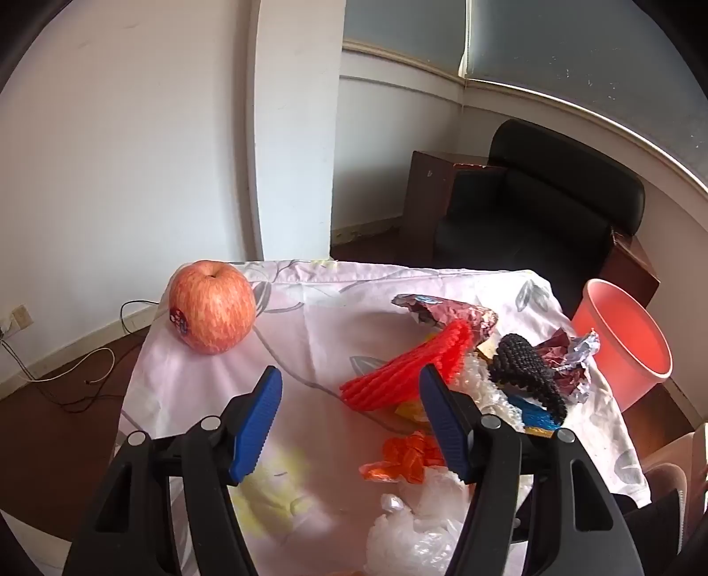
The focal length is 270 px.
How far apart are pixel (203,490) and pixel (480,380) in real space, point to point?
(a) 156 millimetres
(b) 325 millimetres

(a) 156 millimetres

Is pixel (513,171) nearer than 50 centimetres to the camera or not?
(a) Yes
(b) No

(b) No

